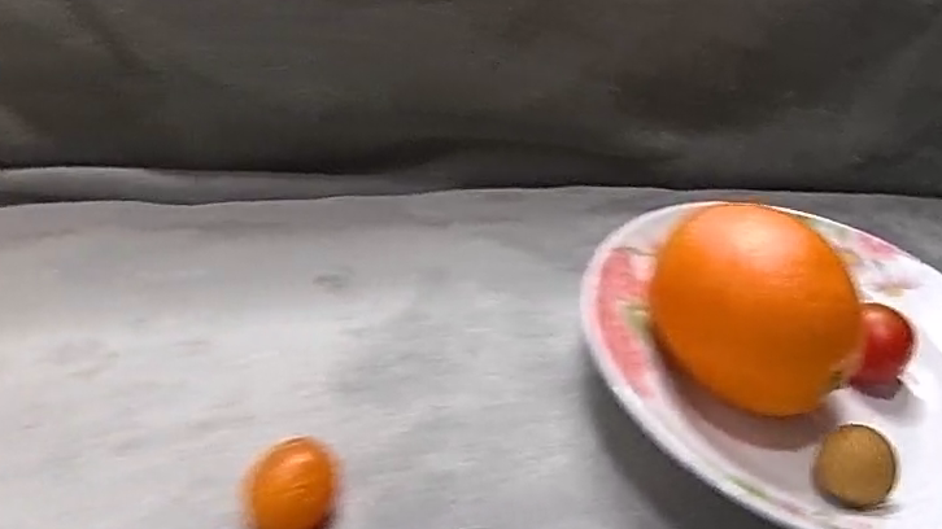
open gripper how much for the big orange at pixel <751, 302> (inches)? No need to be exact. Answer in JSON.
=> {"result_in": 3}
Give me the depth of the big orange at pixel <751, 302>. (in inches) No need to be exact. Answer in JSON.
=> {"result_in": 9}
